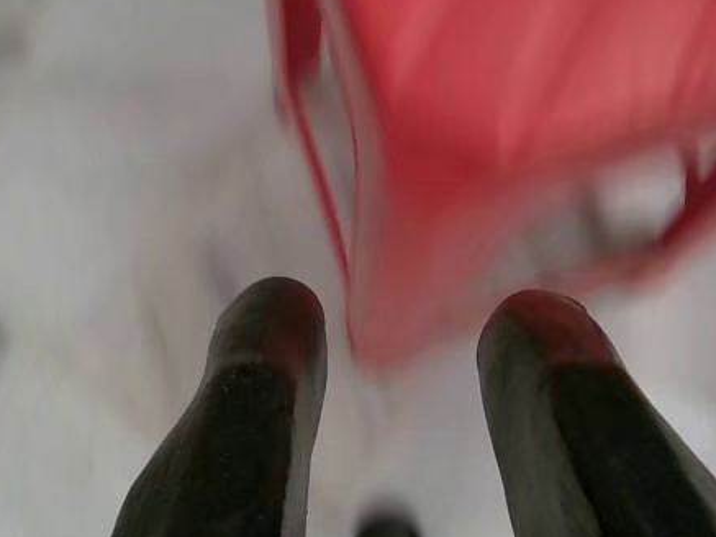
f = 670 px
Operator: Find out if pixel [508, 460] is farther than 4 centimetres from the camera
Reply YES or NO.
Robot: YES
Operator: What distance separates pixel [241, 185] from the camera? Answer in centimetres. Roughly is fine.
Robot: Close to 78 centimetres.
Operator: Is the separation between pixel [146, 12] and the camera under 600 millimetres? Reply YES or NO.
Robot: NO
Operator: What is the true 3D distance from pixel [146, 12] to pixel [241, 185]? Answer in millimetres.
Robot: About 269 millimetres.
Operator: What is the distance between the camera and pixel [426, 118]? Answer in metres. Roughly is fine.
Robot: I'd estimate 0.26 metres.
